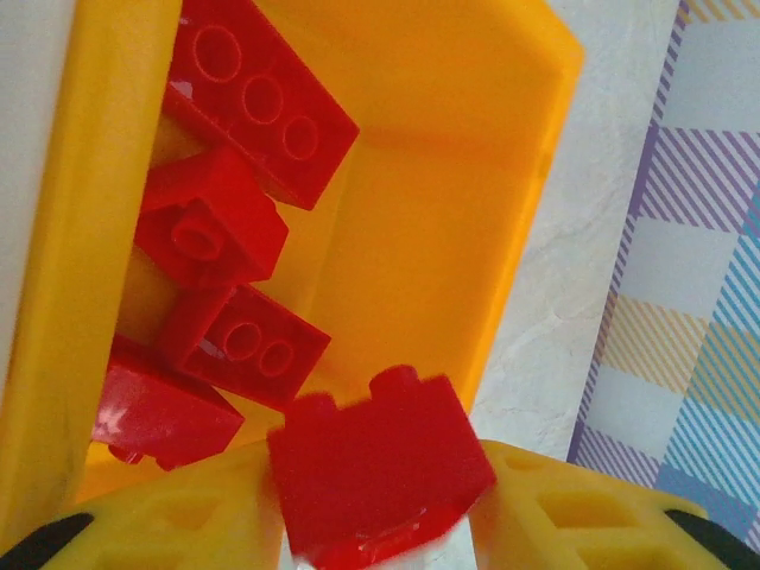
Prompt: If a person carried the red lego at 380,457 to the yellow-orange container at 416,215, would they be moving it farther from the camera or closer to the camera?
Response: farther

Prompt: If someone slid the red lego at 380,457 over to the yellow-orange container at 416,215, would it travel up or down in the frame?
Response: up

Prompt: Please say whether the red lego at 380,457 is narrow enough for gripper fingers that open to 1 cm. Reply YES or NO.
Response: NO

